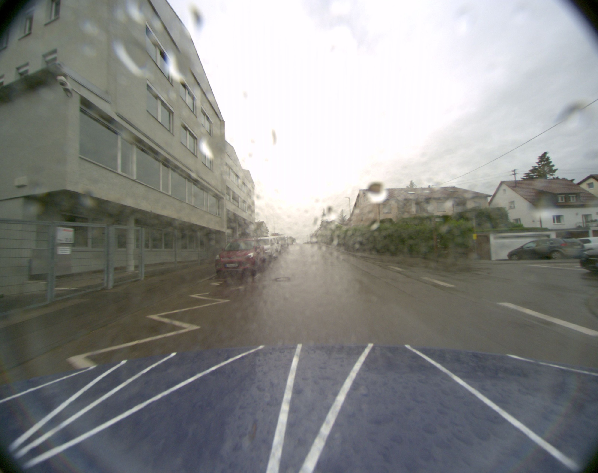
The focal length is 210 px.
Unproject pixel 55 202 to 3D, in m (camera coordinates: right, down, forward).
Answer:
(-9.10, -1.34, 7.82)

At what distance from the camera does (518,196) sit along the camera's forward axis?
3082 cm

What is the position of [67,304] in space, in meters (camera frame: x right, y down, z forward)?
(-6.48, 1.82, 5.85)

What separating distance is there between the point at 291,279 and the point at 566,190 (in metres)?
45.1

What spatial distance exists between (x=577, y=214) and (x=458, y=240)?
106 feet

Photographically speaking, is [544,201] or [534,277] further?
[544,201]

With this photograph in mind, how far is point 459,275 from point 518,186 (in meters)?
31.6

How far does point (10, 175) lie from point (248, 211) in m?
33.7

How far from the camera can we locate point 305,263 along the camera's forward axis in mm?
13496

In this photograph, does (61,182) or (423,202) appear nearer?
(61,182)

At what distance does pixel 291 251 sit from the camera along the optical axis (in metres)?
25.6

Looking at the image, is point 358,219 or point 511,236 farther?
point 358,219

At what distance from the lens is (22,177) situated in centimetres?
739

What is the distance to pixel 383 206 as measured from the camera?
1120 inches

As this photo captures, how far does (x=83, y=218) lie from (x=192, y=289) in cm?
704

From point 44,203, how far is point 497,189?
1921 inches

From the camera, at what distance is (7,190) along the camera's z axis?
7562 millimetres

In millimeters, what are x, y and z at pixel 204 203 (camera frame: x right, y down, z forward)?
(-8242, -3042, 18159)

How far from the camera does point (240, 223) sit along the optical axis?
1788 inches

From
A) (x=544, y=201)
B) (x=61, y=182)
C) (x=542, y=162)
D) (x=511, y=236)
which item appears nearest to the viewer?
(x=61, y=182)

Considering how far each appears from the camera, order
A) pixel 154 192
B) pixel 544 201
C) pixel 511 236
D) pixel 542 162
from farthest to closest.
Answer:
pixel 542 162, pixel 544 201, pixel 511 236, pixel 154 192

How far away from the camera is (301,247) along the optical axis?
33687 millimetres

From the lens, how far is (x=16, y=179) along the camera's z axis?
7.43 meters
